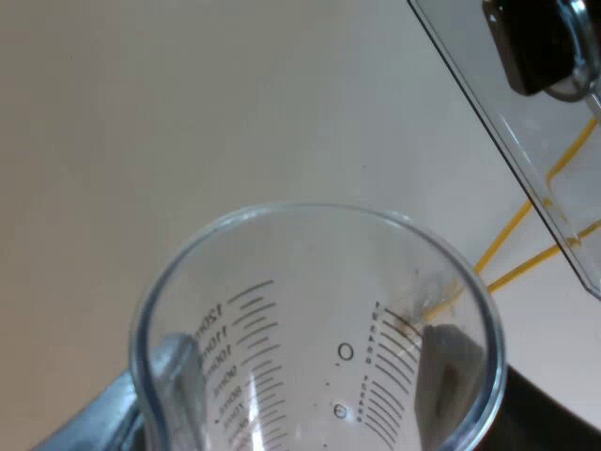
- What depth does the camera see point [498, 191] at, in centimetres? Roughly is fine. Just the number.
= 76
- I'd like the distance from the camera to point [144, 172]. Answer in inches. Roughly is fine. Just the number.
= 26
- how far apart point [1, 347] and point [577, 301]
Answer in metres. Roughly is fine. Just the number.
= 0.75
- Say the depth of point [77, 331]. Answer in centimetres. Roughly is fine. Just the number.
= 67
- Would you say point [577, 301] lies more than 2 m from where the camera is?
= No
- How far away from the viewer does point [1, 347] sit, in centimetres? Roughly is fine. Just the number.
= 66
